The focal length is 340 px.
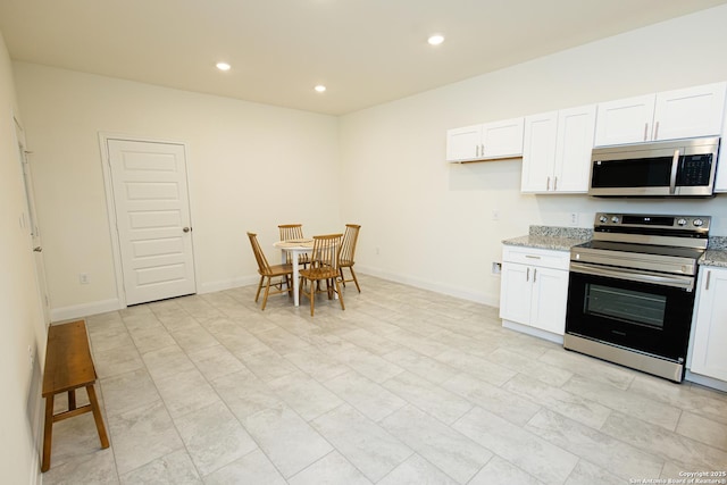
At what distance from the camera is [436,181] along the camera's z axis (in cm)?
468

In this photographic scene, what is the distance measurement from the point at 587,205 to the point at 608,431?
2.08m

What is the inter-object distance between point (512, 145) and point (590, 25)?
112 cm

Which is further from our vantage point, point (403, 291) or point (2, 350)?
point (403, 291)

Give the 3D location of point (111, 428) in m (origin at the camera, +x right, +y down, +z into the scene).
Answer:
(-1.55, 1.15, 2.11)

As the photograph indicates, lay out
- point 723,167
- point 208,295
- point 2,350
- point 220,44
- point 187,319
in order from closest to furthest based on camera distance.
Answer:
point 2,350, point 723,167, point 220,44, point 187,319, point 208,295

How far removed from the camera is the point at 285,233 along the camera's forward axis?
5473 mm

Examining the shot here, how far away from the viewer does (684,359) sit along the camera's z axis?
96.2 inches

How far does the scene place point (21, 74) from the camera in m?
3.51

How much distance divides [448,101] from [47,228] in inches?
193

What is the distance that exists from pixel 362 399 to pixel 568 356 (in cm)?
186

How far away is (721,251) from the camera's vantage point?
2617mm

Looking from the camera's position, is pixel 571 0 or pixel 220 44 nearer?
pixel 571 0

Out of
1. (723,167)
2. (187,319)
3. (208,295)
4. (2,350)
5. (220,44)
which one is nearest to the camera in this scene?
(2,350)

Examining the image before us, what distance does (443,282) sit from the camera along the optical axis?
4.75m

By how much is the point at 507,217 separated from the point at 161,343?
387 cm

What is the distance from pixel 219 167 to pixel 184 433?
3.76 m

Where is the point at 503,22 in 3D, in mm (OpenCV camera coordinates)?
(1140, -1791, 2775)

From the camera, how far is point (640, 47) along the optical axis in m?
2.93

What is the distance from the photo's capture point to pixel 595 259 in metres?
2.78

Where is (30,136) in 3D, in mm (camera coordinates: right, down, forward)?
(-3510, -1112, 3596)

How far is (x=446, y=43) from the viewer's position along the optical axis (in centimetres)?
317

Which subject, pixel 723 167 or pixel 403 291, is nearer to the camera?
pixel 723 167
